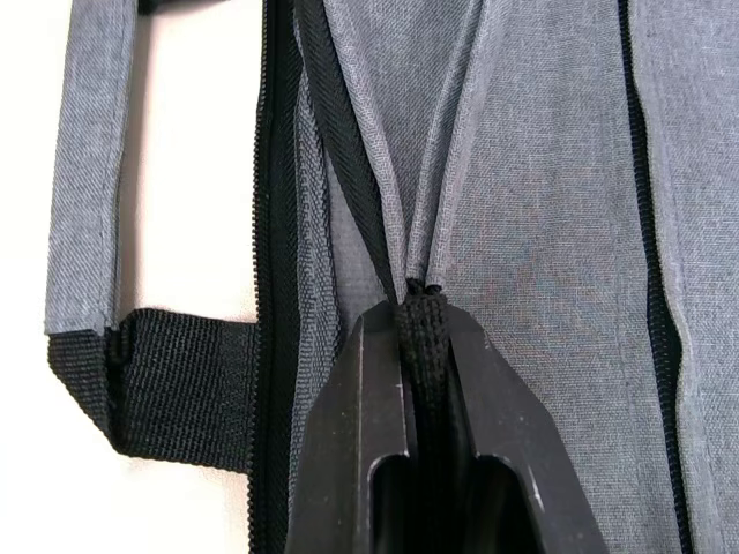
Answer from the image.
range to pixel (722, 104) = 11.5 cm.
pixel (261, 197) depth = 10.5 cm.
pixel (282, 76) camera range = 10.8 cm.
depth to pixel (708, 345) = 9.8 cm.
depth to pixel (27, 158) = 11.8 cm.
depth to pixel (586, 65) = 11.9 cm.
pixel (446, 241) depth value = 9.8 cm.
